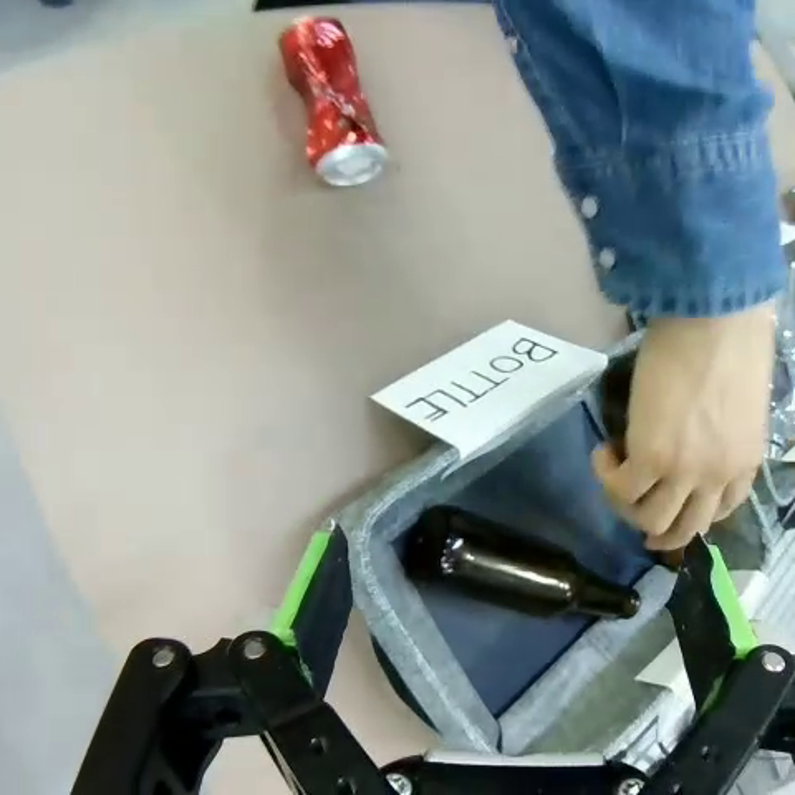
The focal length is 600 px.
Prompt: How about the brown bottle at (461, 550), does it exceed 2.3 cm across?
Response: Yep

